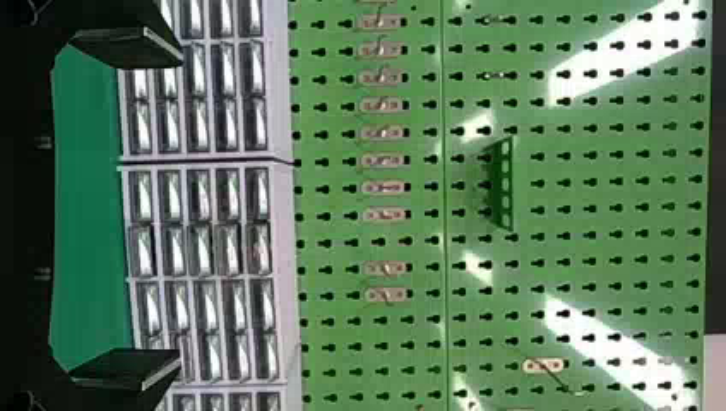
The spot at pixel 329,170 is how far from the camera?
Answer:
About 678 millimetres.
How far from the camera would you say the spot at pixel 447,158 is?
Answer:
About 678 millimetres.
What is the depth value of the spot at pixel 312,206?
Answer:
About 682 millimetres.
